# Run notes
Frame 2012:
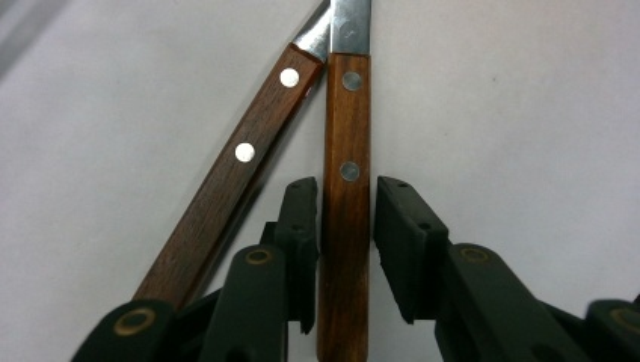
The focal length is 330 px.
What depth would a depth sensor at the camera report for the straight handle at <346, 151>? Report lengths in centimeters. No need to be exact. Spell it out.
Nine centimetres
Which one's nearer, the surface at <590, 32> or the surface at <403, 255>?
The surface at <403, 255>
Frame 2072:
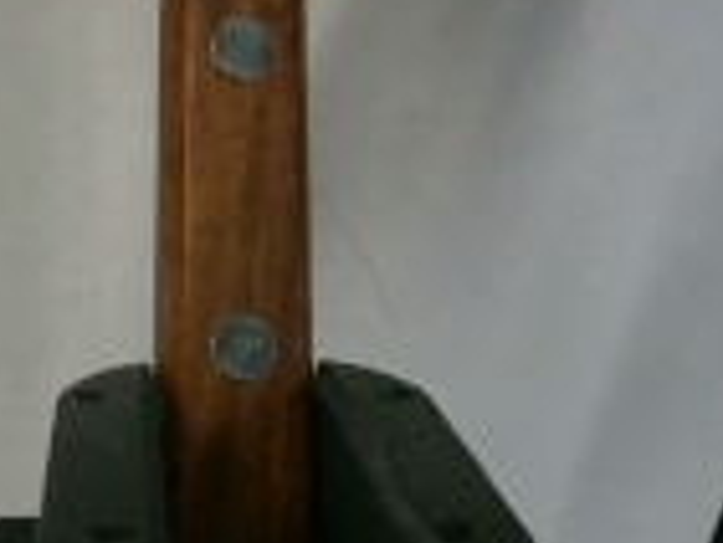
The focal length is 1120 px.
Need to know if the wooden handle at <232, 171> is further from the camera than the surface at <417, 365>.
No
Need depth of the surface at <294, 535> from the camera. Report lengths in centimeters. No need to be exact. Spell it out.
Nine centimetres
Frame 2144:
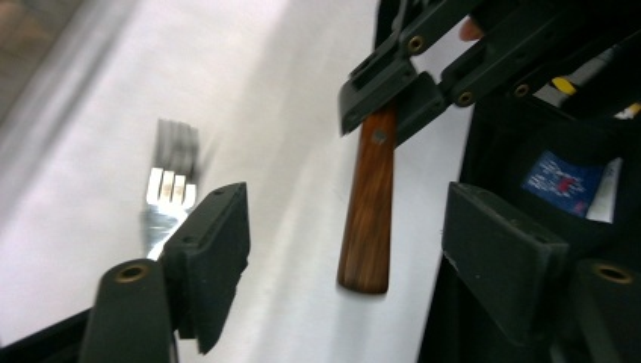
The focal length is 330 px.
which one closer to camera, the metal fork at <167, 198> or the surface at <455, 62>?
The surface at <455, 62>
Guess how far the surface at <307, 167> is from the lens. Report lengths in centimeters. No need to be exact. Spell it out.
Nineteen centimetres
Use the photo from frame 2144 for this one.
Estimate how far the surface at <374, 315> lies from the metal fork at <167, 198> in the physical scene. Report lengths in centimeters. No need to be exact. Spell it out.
Thirteen centimetres
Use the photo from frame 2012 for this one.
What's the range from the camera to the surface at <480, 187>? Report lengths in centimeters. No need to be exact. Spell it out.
Eleven centimetres
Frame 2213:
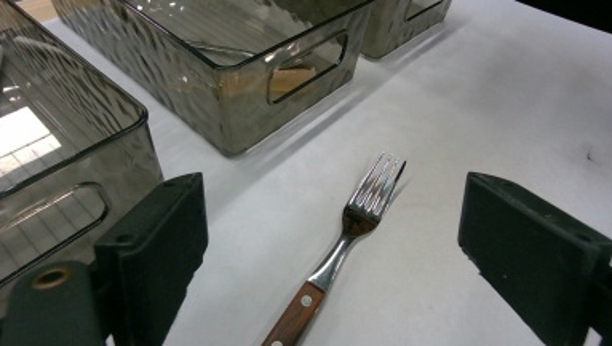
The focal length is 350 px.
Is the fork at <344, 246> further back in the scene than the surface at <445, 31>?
No
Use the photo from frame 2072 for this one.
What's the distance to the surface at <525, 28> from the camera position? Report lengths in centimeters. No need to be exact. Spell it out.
Seventeen centimetres
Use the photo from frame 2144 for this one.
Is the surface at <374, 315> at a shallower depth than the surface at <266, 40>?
Yes
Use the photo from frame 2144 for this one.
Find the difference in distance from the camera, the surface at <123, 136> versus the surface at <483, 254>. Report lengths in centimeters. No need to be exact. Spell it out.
Ten centimetres
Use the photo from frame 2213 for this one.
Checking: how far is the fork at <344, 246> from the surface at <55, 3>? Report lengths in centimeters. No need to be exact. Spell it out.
Thirty-four centimetres
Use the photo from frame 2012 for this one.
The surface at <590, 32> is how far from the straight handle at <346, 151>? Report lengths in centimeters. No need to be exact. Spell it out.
Ten centimetres
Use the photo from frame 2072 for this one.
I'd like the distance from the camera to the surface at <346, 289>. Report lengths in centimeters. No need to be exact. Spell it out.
Fifteen centimetres
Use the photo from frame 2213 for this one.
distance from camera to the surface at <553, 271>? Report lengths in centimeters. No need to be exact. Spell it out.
Seven centimetres
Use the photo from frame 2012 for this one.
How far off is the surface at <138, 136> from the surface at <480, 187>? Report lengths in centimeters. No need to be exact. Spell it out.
Twelve centimetres
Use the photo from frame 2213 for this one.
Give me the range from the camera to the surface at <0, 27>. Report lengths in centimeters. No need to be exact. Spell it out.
Twenty-seven centimetres
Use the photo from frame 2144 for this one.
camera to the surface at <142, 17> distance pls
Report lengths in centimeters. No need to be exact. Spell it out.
Twenty centimetres
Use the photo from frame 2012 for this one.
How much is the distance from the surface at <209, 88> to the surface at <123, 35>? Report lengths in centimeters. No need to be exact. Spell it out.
Three centimetres
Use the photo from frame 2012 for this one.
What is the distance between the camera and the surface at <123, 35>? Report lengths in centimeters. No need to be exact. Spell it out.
Eleven centimetres
